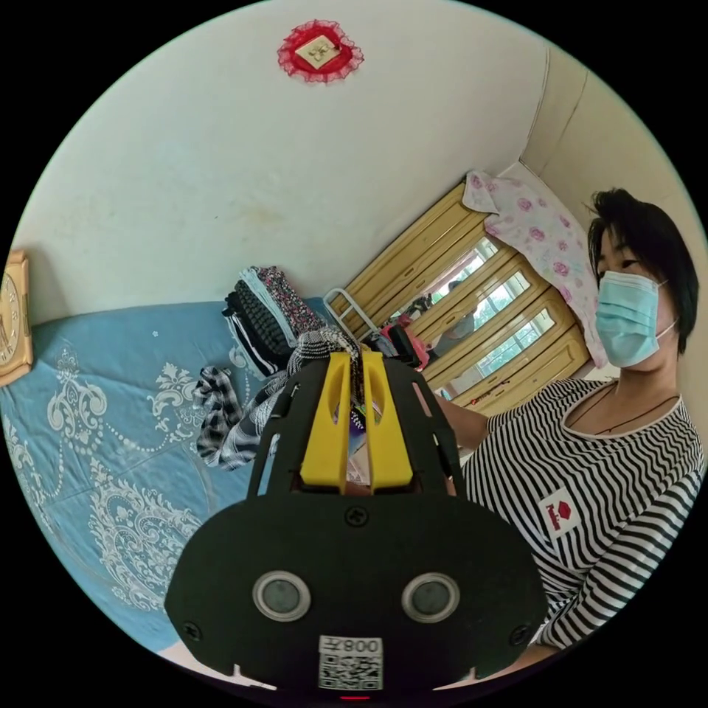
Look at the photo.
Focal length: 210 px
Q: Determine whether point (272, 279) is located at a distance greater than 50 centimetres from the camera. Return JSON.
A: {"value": true}
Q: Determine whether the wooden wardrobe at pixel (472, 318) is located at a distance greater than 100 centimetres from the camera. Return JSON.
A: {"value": true}
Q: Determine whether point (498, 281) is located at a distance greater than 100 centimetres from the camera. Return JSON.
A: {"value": true}
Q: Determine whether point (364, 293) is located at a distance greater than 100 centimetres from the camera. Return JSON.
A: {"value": true}
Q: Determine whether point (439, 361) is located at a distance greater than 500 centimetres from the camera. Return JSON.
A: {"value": false}
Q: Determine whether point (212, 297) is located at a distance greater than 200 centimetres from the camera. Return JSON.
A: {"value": false}
